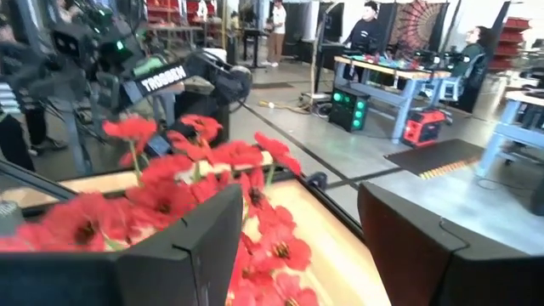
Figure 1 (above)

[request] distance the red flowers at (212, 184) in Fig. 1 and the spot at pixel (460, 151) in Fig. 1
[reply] Approximately 3.86 m.
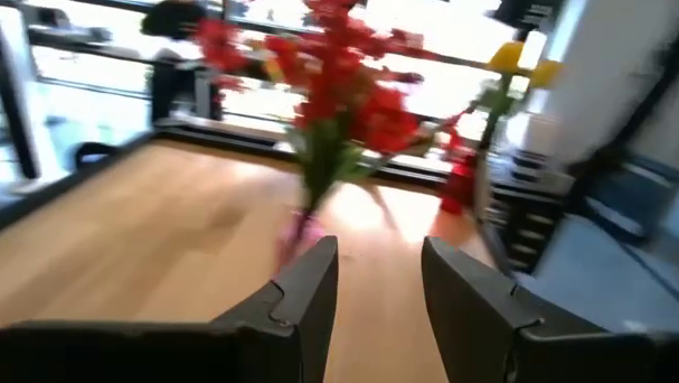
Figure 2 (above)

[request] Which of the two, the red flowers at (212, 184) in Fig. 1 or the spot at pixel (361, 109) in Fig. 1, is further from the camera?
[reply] The spot at pixel (361, 109) in Fig. 1.
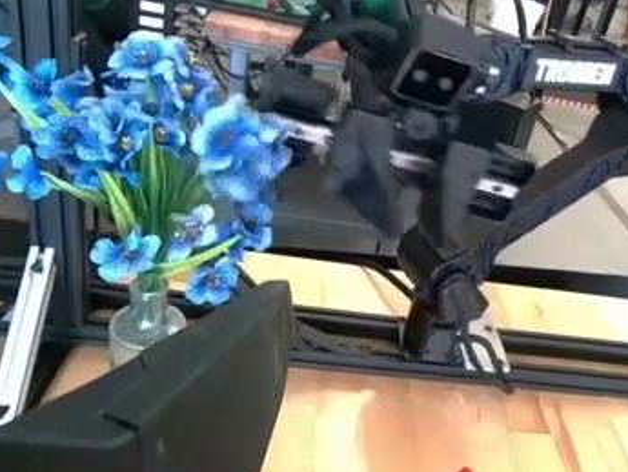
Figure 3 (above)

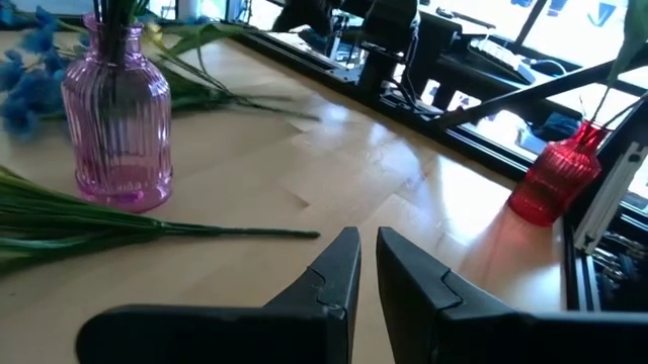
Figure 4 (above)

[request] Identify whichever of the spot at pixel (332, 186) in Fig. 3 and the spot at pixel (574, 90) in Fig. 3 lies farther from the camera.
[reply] The spot at pixel (574, 90) in Fig. 3.
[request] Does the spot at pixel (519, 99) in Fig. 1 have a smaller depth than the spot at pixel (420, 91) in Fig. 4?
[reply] No.
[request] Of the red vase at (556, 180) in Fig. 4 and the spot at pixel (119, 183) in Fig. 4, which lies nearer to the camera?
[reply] The spot at pixel (119, 183) in Fig. 4.
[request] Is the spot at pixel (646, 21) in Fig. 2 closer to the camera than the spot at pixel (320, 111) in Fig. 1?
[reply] Yes.
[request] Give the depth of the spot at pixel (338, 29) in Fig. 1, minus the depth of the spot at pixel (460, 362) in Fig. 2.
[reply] 3.94 m.
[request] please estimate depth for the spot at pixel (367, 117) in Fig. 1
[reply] Approximately 3.85 m.
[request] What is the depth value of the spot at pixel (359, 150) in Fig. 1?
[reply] Approximately 3.11 m.
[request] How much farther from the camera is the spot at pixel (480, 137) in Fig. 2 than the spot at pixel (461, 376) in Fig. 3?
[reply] 0.12 m.
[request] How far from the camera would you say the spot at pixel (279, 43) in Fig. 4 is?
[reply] Approximately 0.69 m.
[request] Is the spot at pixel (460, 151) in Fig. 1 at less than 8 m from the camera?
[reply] Yes.
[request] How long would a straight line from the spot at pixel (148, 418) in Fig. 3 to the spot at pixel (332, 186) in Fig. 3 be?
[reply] Approximately 0.30 m.
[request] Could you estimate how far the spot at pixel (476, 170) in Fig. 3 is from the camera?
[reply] Approximately 0.35 m.
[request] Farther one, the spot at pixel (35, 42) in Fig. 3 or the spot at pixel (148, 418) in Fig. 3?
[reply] The spot at pixel (35, 42) in Fig. 3.
